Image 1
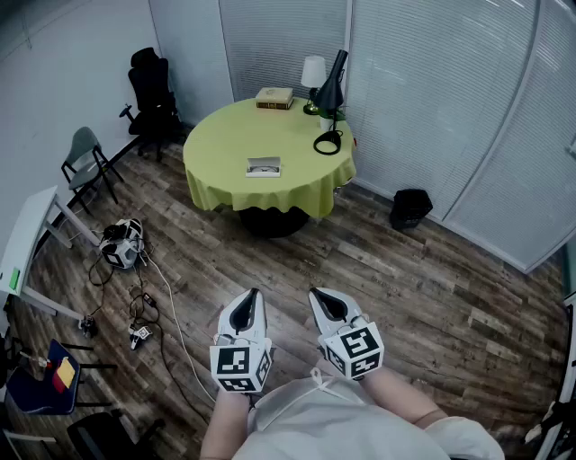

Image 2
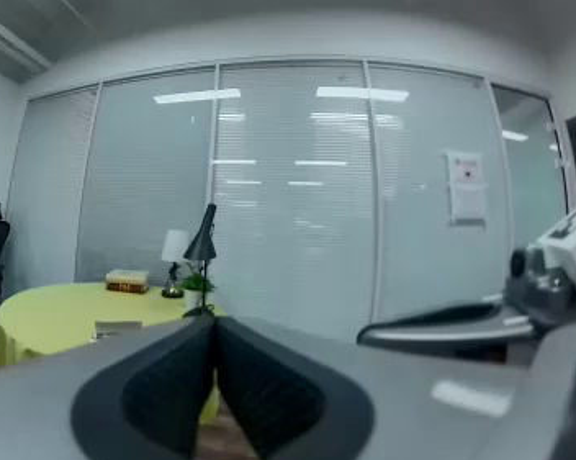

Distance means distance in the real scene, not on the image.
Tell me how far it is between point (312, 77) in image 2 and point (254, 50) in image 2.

1.7 feet.

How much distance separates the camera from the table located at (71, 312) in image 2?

2.4 feet.

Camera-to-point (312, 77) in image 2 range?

5.4 feet.

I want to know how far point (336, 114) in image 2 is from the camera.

5.4 feet.

